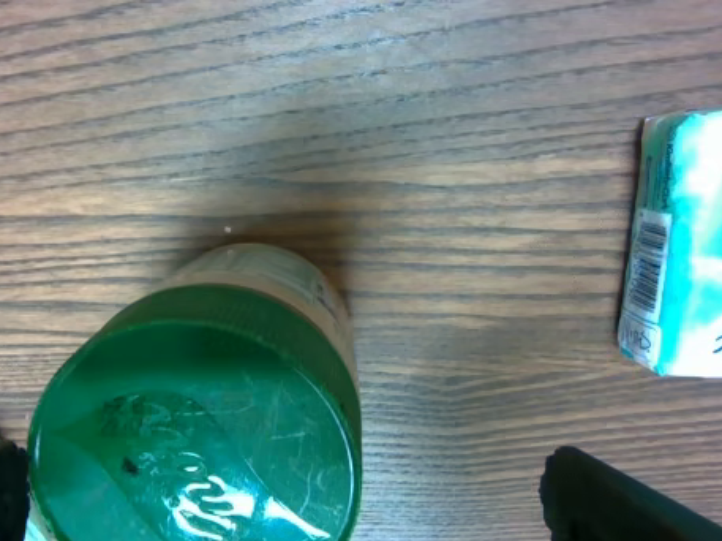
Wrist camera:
What's the lateral misalignment of the Kleenex tissue packet at pixel (716, 285) relative to the jaws? -> The side-to-side move that centers the gripper on the Kleenex tissue packet at pixel (716, 285) is 115 millimeters right.
From what the wrist cam shows, up or down to be dead-on the Kleenex tissue packet at pixel (716, 285)? -> To point straight at the Kleenex tissue packet at pixel (716, 285), the robot's hand shifts in its camera picture up.
Along the direction of approach, how far does the Kleenex tissue packet at pixel (716, 285) lie ahead of the tips? -> The Kleenex tissue packet at pixel (716, 285) lies ahead of the gripper tips, along the gripper axis, by 56 millimeters.
